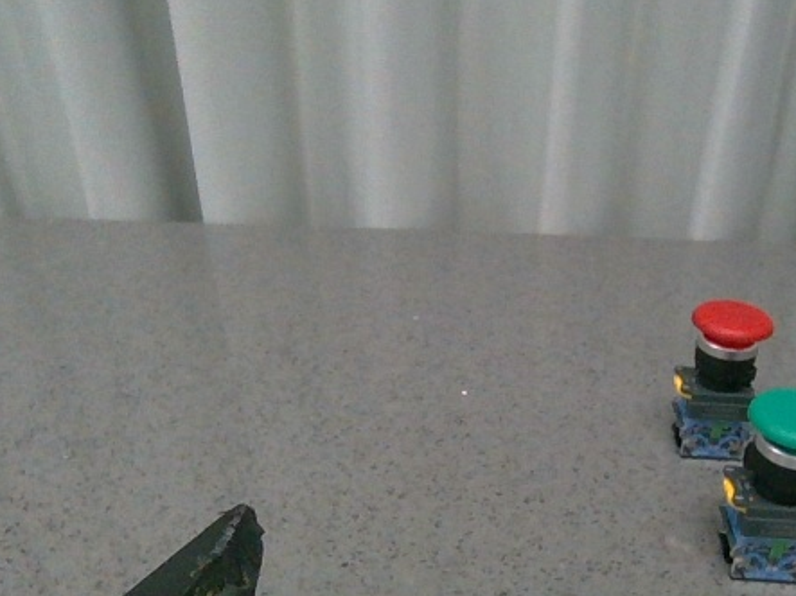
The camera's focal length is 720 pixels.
**Question:** remaining gripper advance to the green-capped button at (x=786, y=482) (centimeters)? Round it.
**Answer:** 14cm.

**Question:** sideways offset the green-capped button at (x=786, y=482) vs gripper
(Unit: centimeters) Round it.
**Answer:** Right 11cm.

